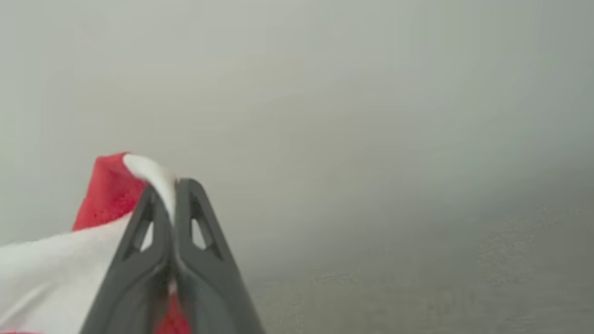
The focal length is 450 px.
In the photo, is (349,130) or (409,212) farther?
(409,212)

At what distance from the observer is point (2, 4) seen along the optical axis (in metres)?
0.38

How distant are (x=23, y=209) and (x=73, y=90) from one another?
0.18 metres

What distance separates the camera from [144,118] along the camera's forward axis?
448 millimetres

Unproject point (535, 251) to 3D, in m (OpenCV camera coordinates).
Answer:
(0.162, 0.059, 0.347)

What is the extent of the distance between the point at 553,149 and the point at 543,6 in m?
0.15

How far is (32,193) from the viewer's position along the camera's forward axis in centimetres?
48.1

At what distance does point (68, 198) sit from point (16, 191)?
0.07m

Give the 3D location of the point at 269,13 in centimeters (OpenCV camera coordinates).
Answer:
(-2.7, -14.1, 41.2)

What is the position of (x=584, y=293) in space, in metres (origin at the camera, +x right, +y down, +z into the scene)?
(0.171, 0.077, 0.305)

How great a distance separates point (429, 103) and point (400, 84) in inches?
1.41

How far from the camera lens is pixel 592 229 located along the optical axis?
34.7cm

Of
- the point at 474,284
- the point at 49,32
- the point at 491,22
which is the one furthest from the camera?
the point at 491,22

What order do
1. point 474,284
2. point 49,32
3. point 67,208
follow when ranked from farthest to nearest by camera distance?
point 67,208 → point 49,32 → point 474,284

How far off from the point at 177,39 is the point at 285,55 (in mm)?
105

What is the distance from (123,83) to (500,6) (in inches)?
13.84

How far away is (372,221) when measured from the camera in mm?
536

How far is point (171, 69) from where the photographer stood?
1.400 feet

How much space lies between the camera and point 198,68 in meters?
0.43

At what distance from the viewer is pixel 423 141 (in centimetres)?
49.2

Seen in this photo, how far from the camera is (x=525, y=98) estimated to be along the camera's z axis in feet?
1.57

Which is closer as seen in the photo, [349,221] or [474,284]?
[474,284]
